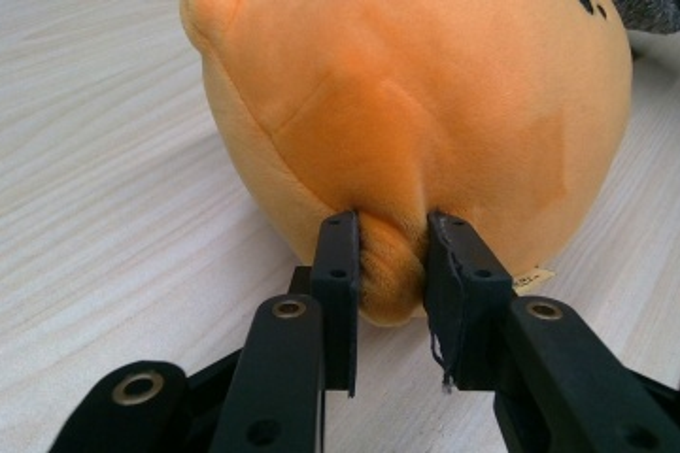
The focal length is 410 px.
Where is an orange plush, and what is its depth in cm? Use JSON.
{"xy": [405, 108], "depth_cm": 9.0}
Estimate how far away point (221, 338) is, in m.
0.15
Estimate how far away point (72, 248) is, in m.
0.16
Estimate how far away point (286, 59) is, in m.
0.09
